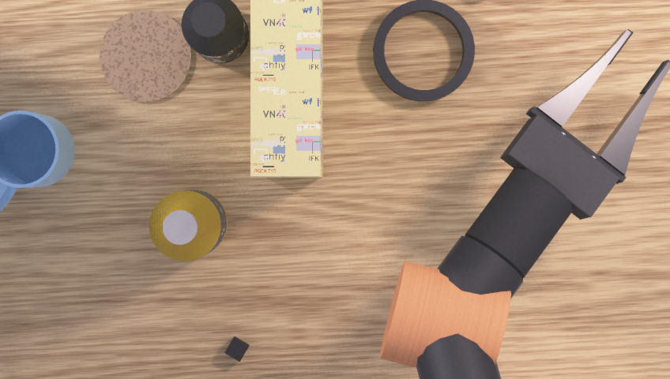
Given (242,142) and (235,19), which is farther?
(242,142)

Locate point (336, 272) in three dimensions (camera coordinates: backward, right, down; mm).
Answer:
(-1807, 1, 80)

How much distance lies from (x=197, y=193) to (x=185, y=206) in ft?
0.11

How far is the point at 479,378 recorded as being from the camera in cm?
156.9

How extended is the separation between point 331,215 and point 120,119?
0.22 metres

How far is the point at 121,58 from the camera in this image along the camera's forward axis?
70.93 inches

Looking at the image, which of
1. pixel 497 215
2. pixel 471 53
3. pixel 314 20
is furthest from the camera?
pixel 471 53

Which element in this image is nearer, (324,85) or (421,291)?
(421,291)

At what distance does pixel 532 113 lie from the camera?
1.65 metres

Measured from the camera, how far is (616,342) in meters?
1.81

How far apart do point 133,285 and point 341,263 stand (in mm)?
202

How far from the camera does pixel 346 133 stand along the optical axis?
1.81m

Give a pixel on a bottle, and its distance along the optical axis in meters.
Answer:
(188, 224), 1.636 meters

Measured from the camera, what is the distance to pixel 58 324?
71.16 inches

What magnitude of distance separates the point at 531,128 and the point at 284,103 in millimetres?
244

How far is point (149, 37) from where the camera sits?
1.80 meters

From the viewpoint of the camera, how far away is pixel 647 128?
1806 mm

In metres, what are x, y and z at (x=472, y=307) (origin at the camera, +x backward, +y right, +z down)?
(-1.593, 0.116, 0.100)
